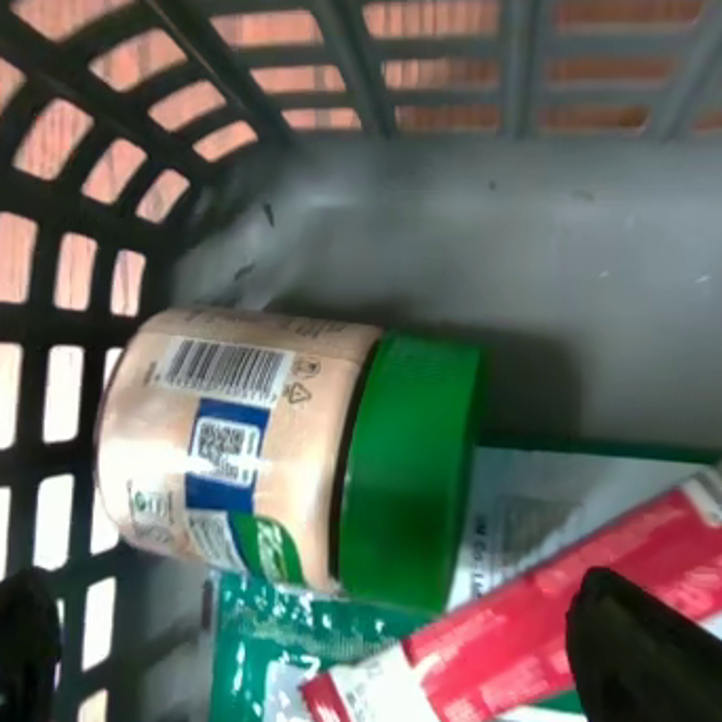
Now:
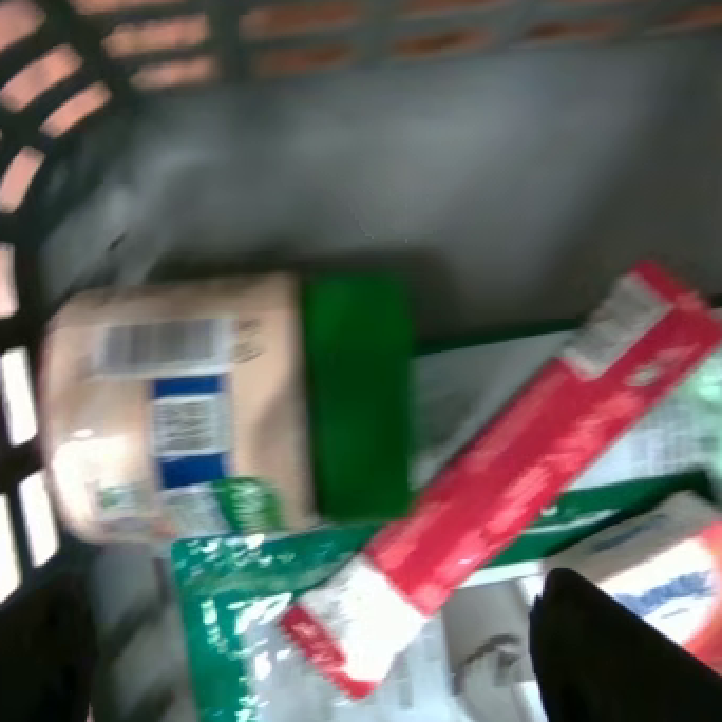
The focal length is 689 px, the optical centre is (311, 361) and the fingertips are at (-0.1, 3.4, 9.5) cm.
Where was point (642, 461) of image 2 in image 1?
out of view
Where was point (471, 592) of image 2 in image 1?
out of view
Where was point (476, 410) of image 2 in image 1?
[568, 525]
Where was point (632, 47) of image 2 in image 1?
out of view
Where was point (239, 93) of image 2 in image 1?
[386, 147]
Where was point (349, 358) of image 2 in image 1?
[396, 426]
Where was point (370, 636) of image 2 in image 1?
out of view
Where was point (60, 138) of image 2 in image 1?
[209, 165]
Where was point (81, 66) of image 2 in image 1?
[224, 101]
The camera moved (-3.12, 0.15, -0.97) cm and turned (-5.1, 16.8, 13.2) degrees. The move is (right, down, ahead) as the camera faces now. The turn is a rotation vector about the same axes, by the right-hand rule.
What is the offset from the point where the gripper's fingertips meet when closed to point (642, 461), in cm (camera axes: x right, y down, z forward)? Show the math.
In image 1: out of view, so can't triangulate
Depth ≈ 21.2 cm
Right of the camera = (x - centre x) × depth / focal length = (642 - 311) × 21.2 / 689 = 10.2 cm
Down from the camera = (y - centre y) × depth / focal length = (461 - 361) × 21.2 / 689 = 3.1 cm
Offset = (right, down, depth) - fingertips = (10.2, 3.1, 21.2) - (-0.1, 3.4, 9.5) = (10.3, -0.3, 11.7) cm
If I closed now, would that point be between the fingertips? no
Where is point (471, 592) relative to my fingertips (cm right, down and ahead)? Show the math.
In image 1: out of view, so can't triangulate
Depth ≈ 21.3 cm
Right of the camera = (x - centre x) × depth / focal length = (471 - 311) × 21.3 / 689 = 4.9 cm
Down from the camera = (y - centre y) × depth / focal length = (592 - 361) × 21.3 / 689 = 7.1 cm
Offset = (right, down, depth) - fingertips = (4.9, 7.1, 21.3) - (-0.1, 3.4, 9.5) = (5.0, 3.7, 11.8) cm
If I closed now, would that point be between the fingertips? no
